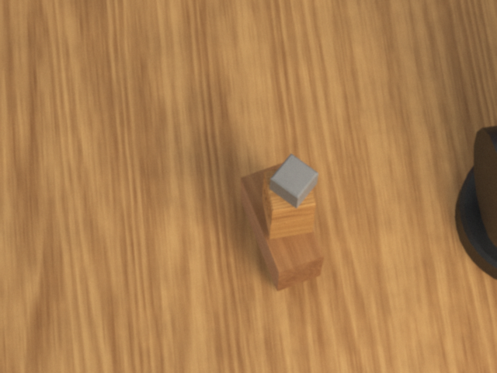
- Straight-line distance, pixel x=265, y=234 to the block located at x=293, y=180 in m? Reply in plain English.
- distance from pixel x=265, y=234 to the block located at x=293, y=180 is roughly 0.10 m
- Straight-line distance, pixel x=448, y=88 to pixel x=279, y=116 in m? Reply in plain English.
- distance from pixel x=448, y=88 to pixel x=279, y=116 is roughly 0.16 m
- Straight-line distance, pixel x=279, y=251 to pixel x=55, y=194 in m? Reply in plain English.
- distance from pixel x=279, y=251 to pixel x=55, y=194 is roughly 0.23 m
